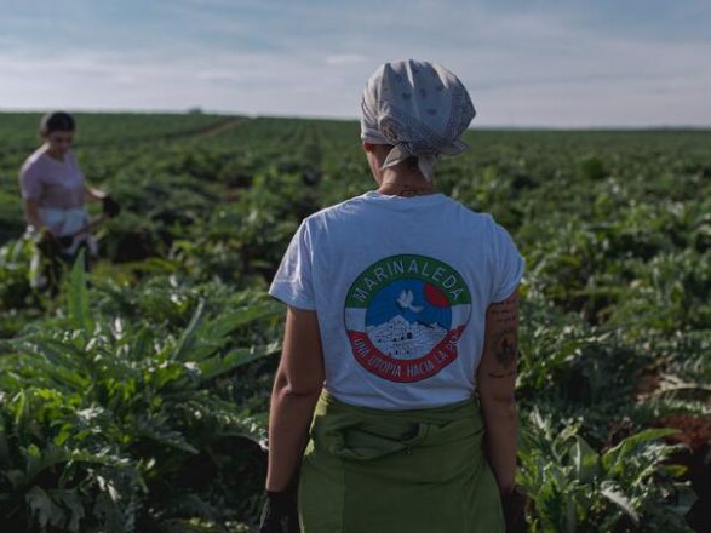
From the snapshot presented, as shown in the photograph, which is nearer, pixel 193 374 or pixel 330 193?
pixel 193 374

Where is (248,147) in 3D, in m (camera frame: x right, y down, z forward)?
(-4.11, -4.62, 27.03)

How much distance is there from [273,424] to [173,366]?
157 centimetres

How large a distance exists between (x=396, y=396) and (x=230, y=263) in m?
5.23

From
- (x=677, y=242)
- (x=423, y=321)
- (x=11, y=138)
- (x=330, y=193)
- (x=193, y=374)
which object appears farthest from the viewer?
(x=11, y=138)

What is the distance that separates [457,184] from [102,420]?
1185cm

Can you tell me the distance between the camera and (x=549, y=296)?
19.4ft

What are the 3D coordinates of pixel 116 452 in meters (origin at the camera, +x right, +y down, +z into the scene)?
(-0.94, 0.74, 2.80)

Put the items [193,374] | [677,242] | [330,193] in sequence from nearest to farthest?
[193,374] < [677,242] < [330,193]

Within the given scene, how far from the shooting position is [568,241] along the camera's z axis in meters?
6.65

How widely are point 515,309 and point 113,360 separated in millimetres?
2074

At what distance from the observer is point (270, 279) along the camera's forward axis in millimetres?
7767

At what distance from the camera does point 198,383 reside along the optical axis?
3.28 m

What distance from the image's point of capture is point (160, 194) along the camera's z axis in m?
13.0

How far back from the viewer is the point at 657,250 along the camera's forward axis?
703 cm

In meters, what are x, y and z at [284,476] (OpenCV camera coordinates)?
(-0.19, 0.56, 1.84)

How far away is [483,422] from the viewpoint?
184 centimetres

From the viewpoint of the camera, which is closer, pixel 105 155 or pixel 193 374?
pixel 193 374

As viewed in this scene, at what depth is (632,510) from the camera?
8.31 ft

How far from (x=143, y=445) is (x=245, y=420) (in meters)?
0.46

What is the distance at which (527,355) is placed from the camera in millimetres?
3644

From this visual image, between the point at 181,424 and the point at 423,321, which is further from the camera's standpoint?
the point at 181,424

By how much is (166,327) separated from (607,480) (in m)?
2.89
